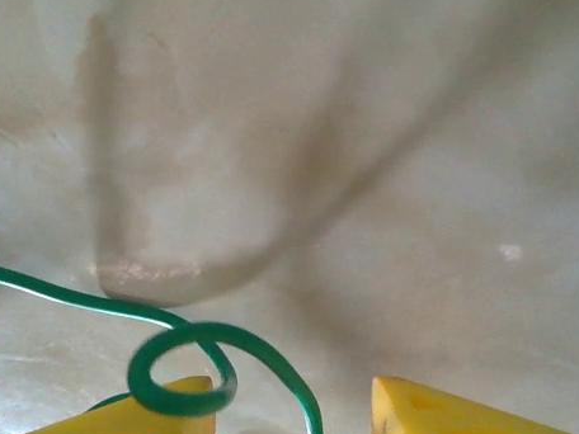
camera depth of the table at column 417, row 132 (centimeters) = 9
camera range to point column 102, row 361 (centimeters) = 12
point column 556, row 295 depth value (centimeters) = 9
